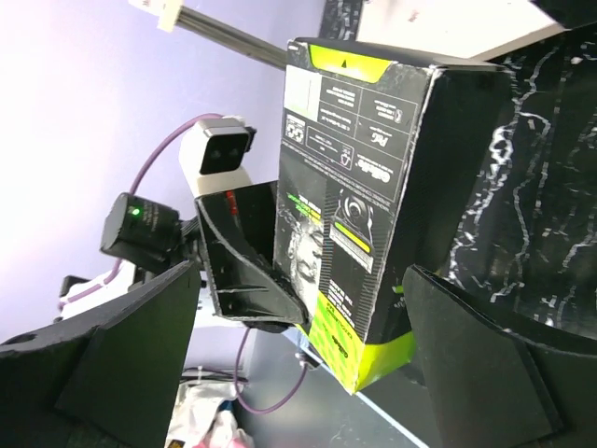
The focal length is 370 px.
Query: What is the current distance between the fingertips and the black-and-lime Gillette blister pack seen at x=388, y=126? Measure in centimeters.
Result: 6.9
